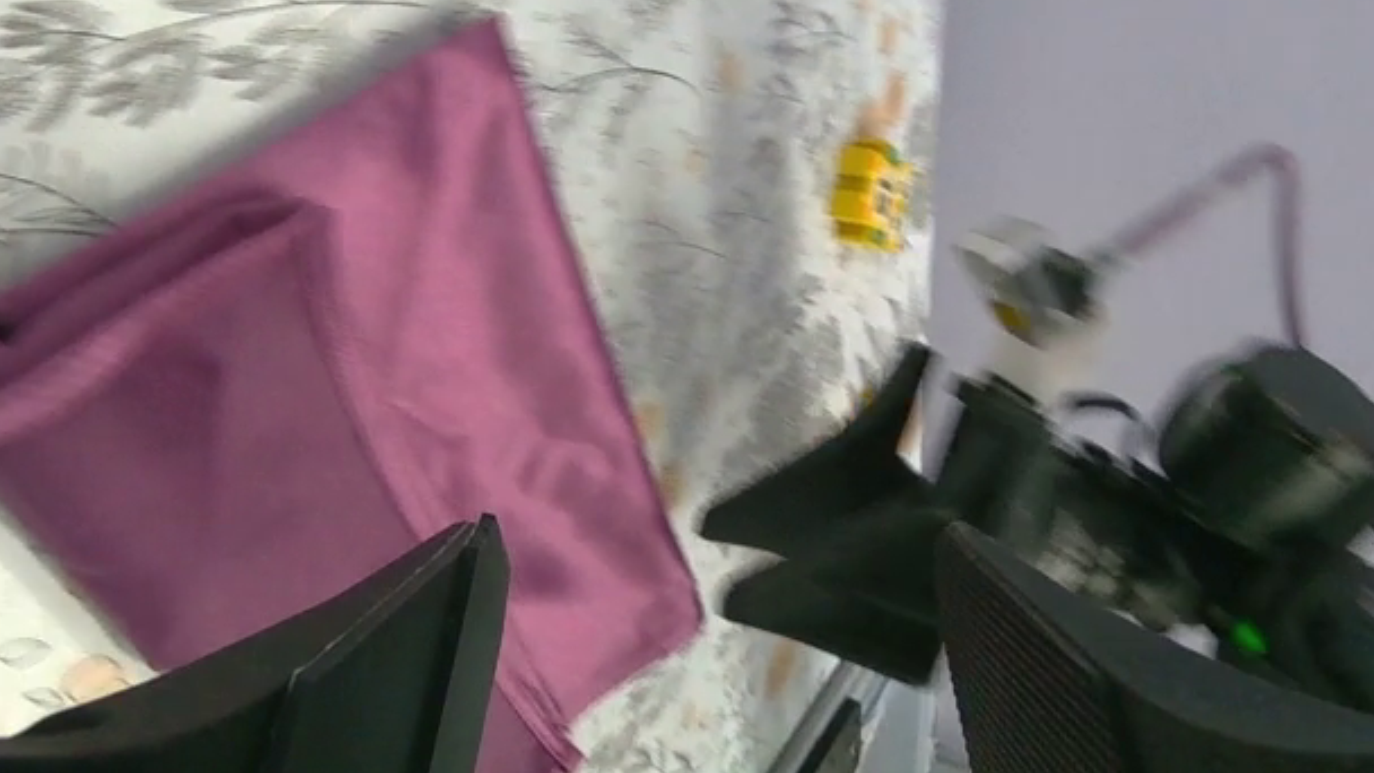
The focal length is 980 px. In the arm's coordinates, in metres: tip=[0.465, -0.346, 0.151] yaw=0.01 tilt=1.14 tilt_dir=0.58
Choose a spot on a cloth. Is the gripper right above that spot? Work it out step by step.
Cloth: at (301, 376)
Going straight down, the gripper lands at: (208, 395)
Gap right in the picture: about 0.024 m
Gap up in the picture: about -0.003 m
Picture right, in the arm's axes = (cos(yaw), sin(yaw)) = (cos(0.01), sin(0.01)) = (1.000, 0.010)
Picture up, in the arm's axes = (-sin(yaw), cos(yaw)) = (-0.010, 1.000)
Move = gap right * picture right + gap up * picture up = 0.024 * (1.000, 0.010) + (-0.003) * (-0.010, 1.000) = (0.024, -0.003) m
New position = tip + move = (0.465, -0.346) + (0.024, -0.003) = (0.489, -0.349) m
Distance to move = sqrt(0.024^2 + (-0.003)^2) = 0.024 m
Lined up (within 0.02 m)? 0.024 >= 0.02, so no
